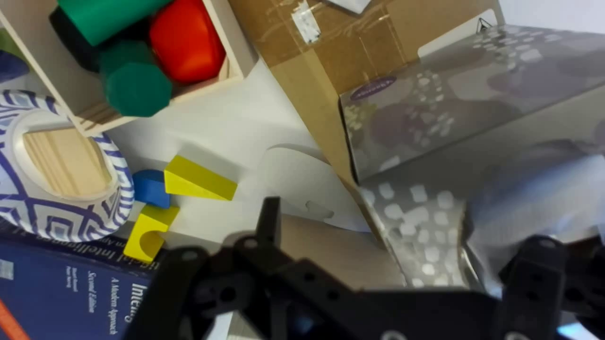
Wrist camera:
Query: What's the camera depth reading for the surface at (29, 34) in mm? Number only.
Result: 218
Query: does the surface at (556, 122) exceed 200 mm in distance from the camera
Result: No.
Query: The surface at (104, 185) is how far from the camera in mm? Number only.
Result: 328
